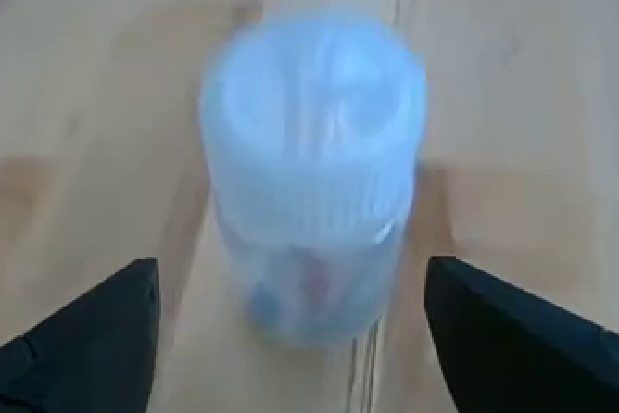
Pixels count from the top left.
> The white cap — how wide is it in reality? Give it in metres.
~0.030 metres.
